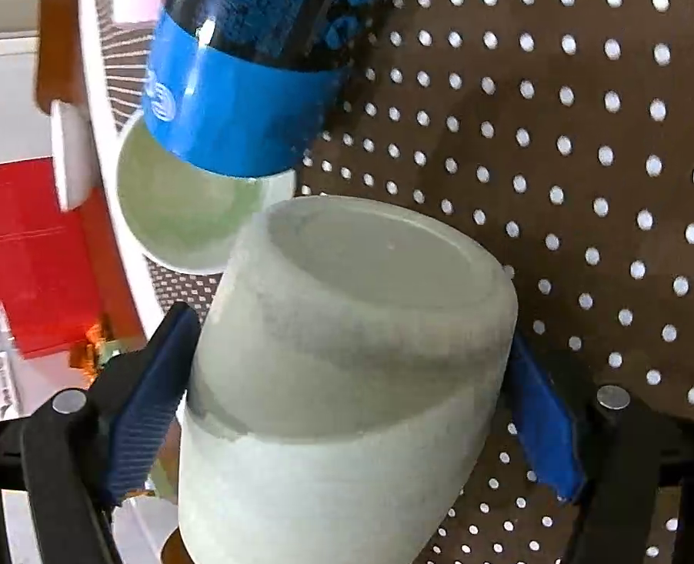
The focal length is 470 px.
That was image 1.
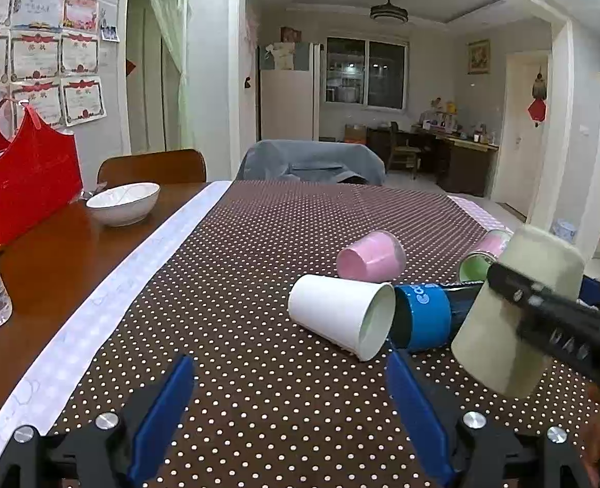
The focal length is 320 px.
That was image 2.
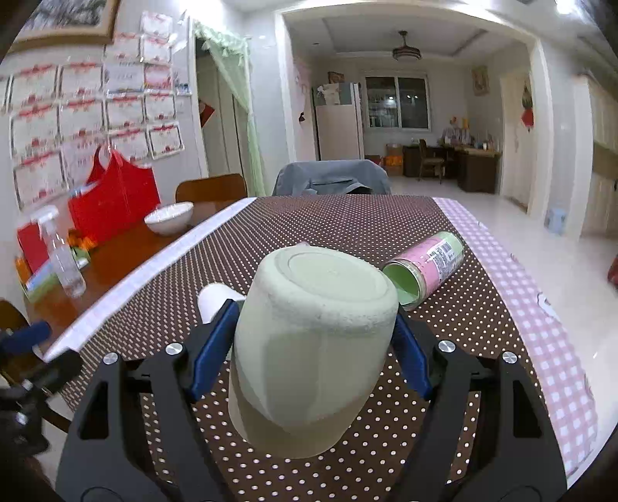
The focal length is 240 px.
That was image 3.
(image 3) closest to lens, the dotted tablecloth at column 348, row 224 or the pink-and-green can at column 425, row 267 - the pink-and-green can
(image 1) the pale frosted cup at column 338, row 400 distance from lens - 3.3in
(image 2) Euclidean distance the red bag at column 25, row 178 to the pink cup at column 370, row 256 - 32.5in
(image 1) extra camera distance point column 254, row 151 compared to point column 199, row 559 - 1.0in
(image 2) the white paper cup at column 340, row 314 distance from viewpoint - 10.3in
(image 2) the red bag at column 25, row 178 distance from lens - 22.1in
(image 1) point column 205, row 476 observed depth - 3.8in
